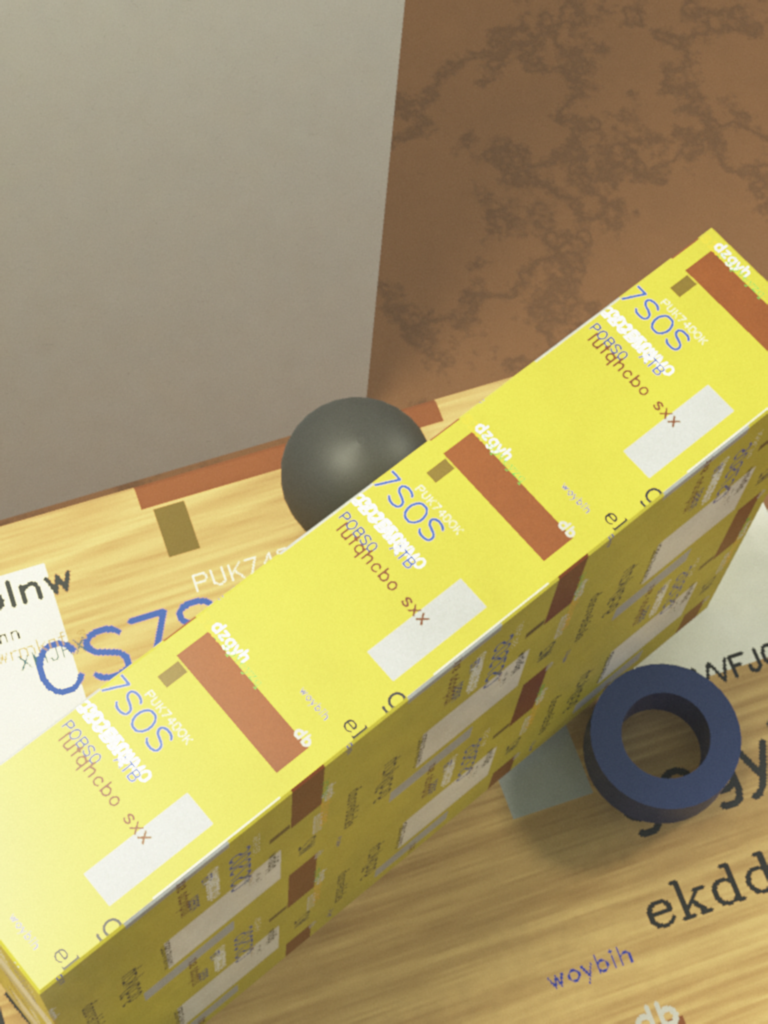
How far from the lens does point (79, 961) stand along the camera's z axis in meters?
0.52

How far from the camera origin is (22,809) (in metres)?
0.53

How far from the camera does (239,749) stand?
0.54m

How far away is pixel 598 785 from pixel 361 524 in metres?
0.22

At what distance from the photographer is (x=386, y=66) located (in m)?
1.18

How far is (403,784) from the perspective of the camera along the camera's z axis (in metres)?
0.63

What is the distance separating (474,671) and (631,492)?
2.60 inches

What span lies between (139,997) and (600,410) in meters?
0.21

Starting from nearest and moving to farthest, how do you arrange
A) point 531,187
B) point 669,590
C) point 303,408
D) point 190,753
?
point 190,753
point 669,590
point 303,408
point 531,187

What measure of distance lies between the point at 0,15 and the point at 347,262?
0.39 m

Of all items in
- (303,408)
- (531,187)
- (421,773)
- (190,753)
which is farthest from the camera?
(531,187)

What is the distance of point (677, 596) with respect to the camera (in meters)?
0.72

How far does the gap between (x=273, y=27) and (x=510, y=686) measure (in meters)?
0.58

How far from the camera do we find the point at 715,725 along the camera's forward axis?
29.20 inches

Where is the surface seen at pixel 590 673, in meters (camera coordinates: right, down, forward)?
(0.071, 0.055, 0.712)

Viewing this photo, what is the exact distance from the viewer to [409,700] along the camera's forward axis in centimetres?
54.9

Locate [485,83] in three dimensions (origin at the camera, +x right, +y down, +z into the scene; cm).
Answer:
(8.4, -35.3, 171.6)

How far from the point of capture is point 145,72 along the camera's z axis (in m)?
1.11

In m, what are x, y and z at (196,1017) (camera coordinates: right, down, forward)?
(-0.062, 0.167, 0.688)

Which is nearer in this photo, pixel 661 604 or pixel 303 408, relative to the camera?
pixel 661 604

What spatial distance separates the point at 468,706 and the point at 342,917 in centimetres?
14.9

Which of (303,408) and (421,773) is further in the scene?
(303,408)

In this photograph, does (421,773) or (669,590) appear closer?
(421,773)
